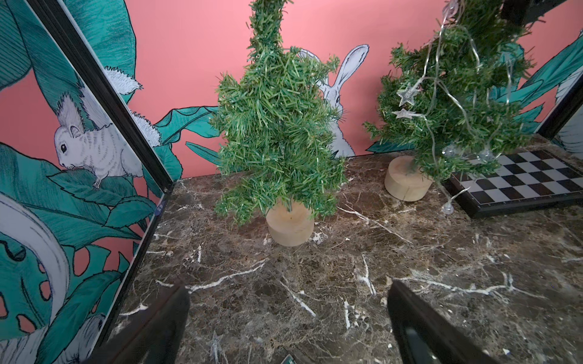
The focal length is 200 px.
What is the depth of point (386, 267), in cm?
39.2
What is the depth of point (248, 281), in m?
0.40
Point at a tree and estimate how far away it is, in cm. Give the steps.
Location: (274, 116)
Edges: (216, 113), (330, 107)
Size in the image = sqrt((330 - 216)^2 + (113 - 107)^2) = 114 px
Real size: about 14.5 cm
Depth = focal length * real size / size in the image = 200 * 14.5 / 114 = 25.4 cm
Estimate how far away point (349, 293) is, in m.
0.37
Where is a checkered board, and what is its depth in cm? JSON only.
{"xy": [499, 195], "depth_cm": 44.2}
